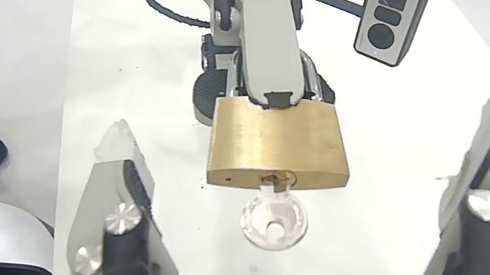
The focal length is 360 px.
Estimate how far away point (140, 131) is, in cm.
42.3
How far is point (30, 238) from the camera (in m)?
0.689
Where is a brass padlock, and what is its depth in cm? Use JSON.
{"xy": [295, 146], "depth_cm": 12.1}
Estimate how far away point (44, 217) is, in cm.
109.7
